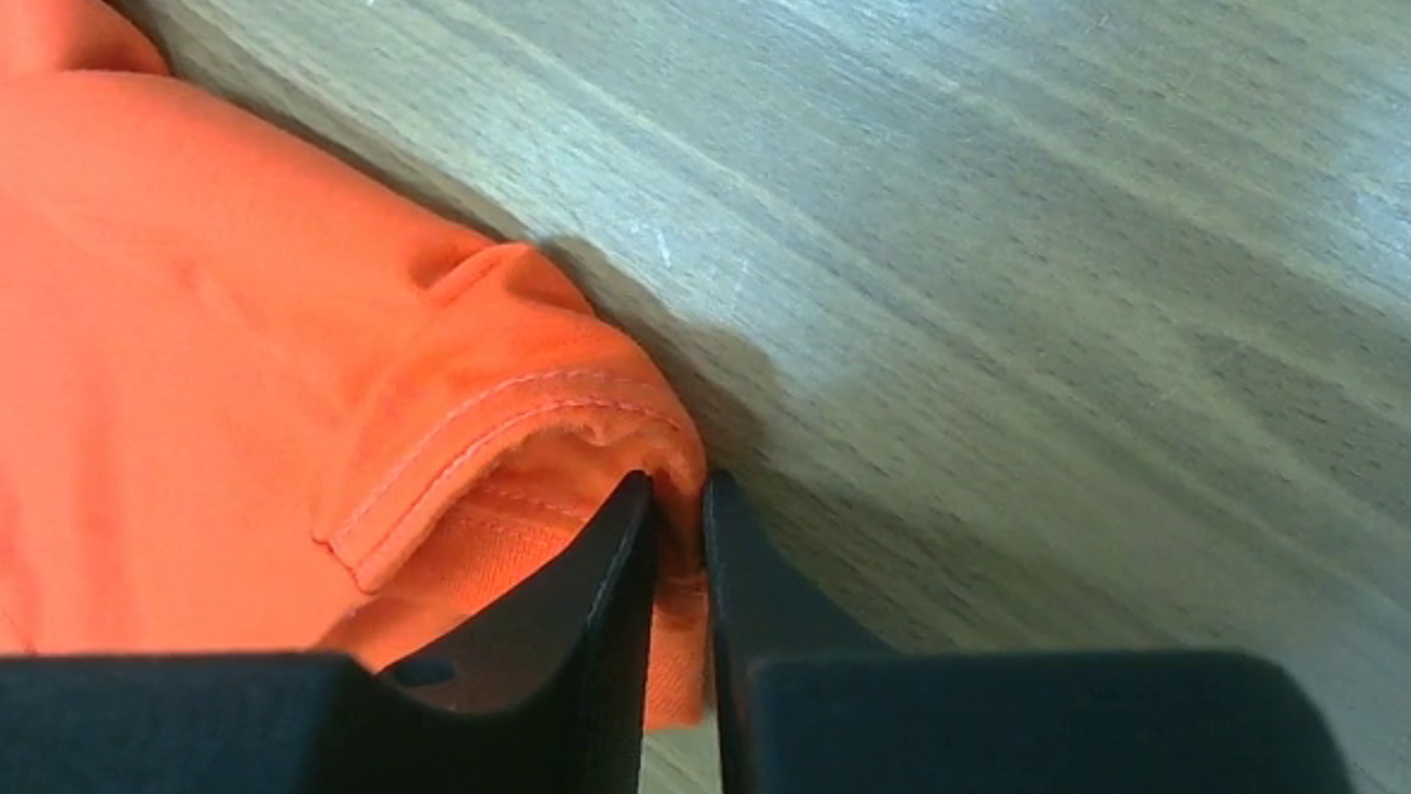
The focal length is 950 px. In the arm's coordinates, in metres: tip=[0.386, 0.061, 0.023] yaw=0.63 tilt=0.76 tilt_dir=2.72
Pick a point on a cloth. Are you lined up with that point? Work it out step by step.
Cloth: at (262, 406)
Spot straight below the gripper: (679, 494)
Gap right in the image ≈ -0.092 m
Gap up in the image ≈ 0.004 m
Image right, in the arm's axes = (cos(yaw), sin(yaw)) = (cos(0.63), sin(0.63)) = (0.808, 0.589)
Image up, in the arm's axes = (-sin(yaw), cos(yaw)) = (-0.589, 0.808)
Move = gap right × image right + gap up × image up = -0.092 × (0.808, 0.589) + 0.004 × (-0.589, 0.808) = (-0.077, -0.051) m
Target = tip + move = (0.386, 0.061) + (-0.077, -0.051) = (0.309, 0.010) m
Length of the move = √((-0.077)² + (-0.051)²) = 0.092 m
Lined up (within 0.02 m)? 0.092 ≥ 0.02, so no
